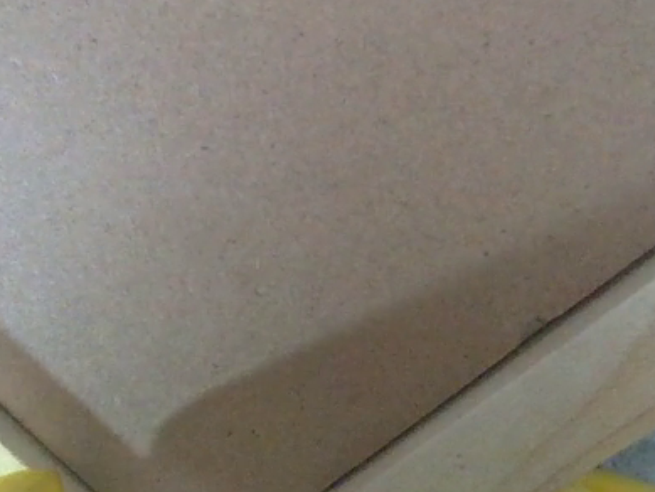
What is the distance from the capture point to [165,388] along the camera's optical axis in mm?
96

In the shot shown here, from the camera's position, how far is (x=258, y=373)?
0.310 ft

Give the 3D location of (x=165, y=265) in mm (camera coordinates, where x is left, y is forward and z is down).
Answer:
(23, 91, 3)

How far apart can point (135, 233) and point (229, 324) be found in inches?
0.73

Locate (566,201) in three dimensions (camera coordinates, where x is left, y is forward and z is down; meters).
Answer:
(-0.030, 0.084, -0.006)

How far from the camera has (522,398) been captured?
0.080m

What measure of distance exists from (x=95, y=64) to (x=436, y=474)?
0.226 ft

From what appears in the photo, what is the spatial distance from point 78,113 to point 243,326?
3.7 cm

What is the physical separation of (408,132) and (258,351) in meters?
0.037

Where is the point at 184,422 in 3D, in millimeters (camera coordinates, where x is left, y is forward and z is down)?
(21, 97, 26)

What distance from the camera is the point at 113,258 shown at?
0.091 metres

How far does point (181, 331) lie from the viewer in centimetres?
9.3

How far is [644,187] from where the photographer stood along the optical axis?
0.082 meters

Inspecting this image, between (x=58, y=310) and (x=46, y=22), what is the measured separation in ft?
0.131

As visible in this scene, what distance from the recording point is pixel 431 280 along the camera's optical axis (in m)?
0.090

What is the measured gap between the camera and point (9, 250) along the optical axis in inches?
3.58

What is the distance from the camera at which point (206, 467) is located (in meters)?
0.098

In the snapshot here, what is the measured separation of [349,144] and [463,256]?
0.021 meters
